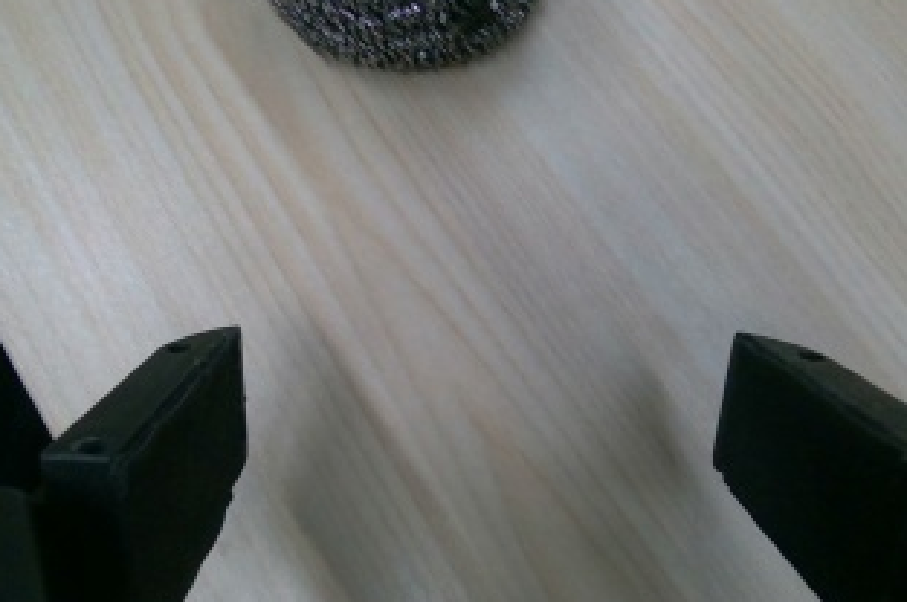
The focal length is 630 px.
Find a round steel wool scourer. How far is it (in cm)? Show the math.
Location: (404, 18)
Opposite edges: (285, 18), (523, 18)
Span in the image = 523 − 285 = 238 px
True span ≈ 4.7 cm
Depth = focal length × true span / span in the image = 630 × 4.7 / 238 = 12.4 cm
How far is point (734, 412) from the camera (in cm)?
8.8
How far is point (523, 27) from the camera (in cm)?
12.8
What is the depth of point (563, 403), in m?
0.117
